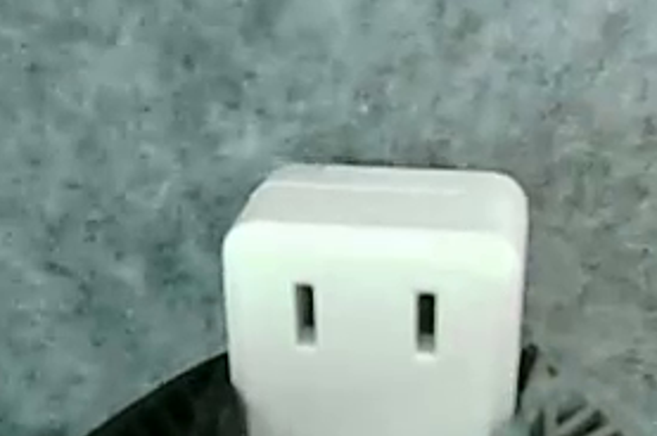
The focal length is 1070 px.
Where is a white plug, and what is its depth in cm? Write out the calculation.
Location: (375, 280)
Opposite edges: (241, 395), (514, 406)
Size in the image = √((514 − 241)² + (406 − 395)²) = 273 px
Real size ≈ 2.9 cm
Depth = focal length × real size / size in the image = 1070 × 2.9 / 273 = 11.4 cm
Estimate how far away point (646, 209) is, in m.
0.12
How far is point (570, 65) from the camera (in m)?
0.11
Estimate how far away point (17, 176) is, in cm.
11.5
